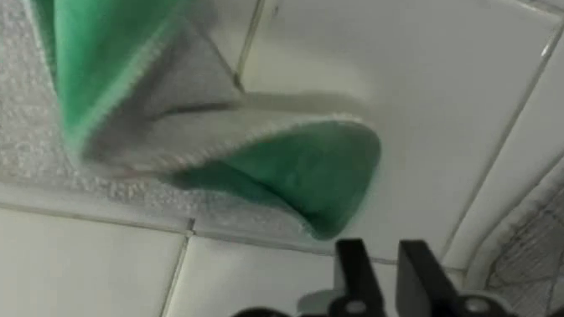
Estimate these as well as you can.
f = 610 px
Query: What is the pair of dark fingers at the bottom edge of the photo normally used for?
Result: They are normally used for gripping and holding objects.
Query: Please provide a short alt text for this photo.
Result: Gripper above folded cloth on white tiles
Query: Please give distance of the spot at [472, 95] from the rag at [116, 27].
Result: around 0.134 metres
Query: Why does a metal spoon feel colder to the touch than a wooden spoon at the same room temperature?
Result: Metal conducts heat away from the hand more quickly than wood does.
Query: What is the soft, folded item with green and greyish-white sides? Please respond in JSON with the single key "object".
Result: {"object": "cloth"}
